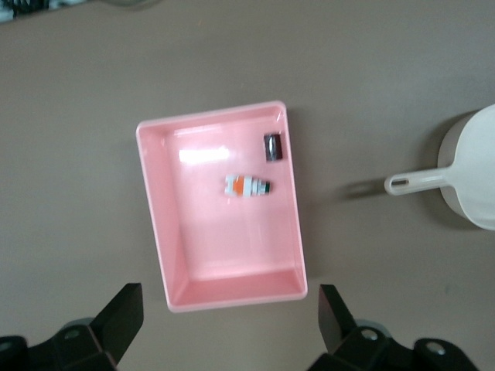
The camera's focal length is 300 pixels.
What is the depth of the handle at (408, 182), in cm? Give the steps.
Real size ~ 10.8 cm
Endpoints: (384, 186), (445, 177)
Size in pixels = sqrt((445 - 384)**2 + (186 - 177)**2) = 62 px
Depth = focal length * real size / size in pixels = 300 * 10.8 / 62 = 52.3 cm
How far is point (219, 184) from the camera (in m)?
0.58
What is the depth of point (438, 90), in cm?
55.0
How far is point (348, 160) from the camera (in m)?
0.57
